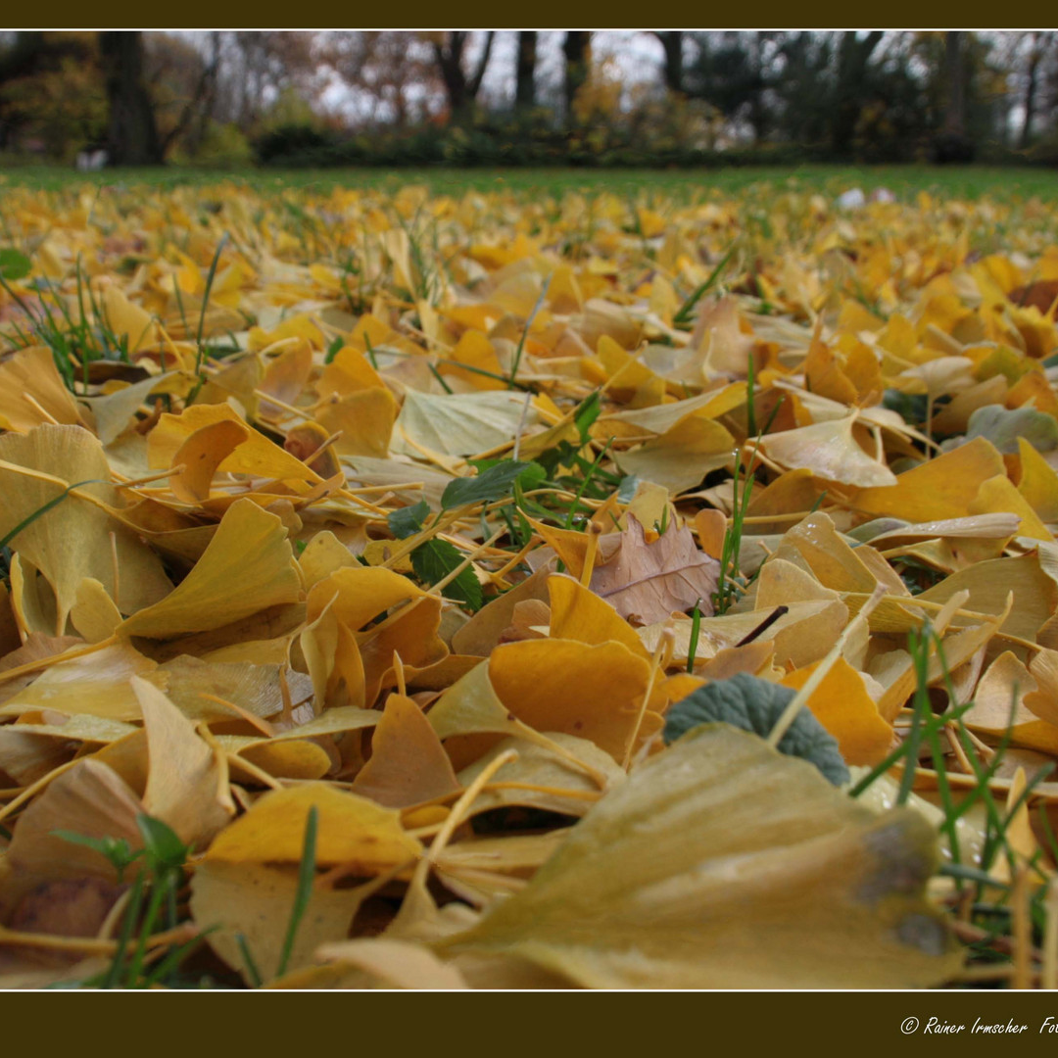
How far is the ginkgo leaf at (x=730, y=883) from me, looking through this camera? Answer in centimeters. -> Approx. 18.8 centimetres.
